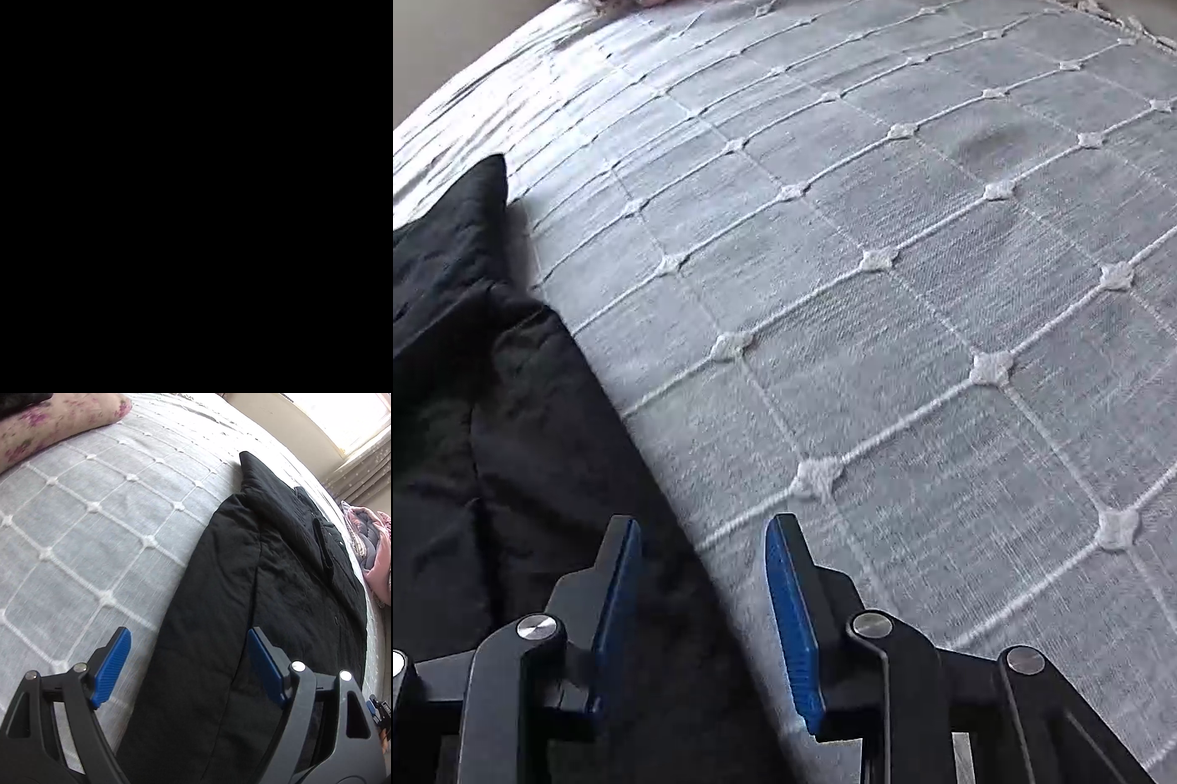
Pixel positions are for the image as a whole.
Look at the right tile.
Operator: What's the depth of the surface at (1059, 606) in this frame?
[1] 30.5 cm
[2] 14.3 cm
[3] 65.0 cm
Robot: 2
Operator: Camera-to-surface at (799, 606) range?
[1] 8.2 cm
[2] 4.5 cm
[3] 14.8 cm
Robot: 1
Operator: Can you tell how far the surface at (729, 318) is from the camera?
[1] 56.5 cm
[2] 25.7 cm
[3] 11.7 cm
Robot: 2
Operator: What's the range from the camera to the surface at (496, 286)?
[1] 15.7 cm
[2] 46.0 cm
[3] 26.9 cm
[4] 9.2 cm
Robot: 3
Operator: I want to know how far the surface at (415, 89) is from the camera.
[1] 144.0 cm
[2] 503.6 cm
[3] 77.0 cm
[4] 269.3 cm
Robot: 1
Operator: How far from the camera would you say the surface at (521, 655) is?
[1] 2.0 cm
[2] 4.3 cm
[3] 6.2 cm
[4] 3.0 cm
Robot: 3
